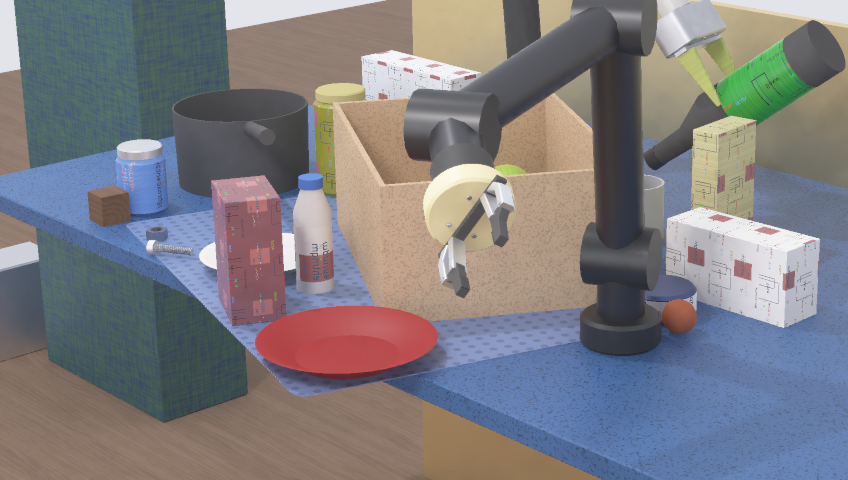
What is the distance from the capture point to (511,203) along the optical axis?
1578 millimetres

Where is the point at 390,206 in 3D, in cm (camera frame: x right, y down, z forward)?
(-3.8, -3.8, 208.2)

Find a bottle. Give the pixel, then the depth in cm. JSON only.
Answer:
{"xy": [760, 87], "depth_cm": 232.7}

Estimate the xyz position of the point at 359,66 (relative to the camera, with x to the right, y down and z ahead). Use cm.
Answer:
(-24.4, -65.7, 686.9)

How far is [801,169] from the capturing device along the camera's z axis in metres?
2.65

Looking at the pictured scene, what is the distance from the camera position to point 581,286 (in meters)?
2.16

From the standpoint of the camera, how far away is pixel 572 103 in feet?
9.80

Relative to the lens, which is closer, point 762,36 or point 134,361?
point 762,36

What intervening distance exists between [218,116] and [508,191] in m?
1.25

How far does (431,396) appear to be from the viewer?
1.98 metres

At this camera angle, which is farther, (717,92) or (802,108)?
(802,108)

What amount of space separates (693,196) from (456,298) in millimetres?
365

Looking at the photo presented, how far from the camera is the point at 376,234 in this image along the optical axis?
2.13 metres

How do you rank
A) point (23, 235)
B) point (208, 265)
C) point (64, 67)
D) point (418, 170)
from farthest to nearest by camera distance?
1. point (23, 235)
2. point (64, 67)
3. point (418, 170)
4. point (208, 265)

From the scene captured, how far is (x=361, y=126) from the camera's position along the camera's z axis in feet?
8.06

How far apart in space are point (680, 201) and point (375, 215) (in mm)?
602

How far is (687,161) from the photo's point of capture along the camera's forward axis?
2746 mm

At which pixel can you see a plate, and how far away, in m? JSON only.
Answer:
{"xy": [346, 340], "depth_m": 2.073}

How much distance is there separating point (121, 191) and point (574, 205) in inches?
28.29
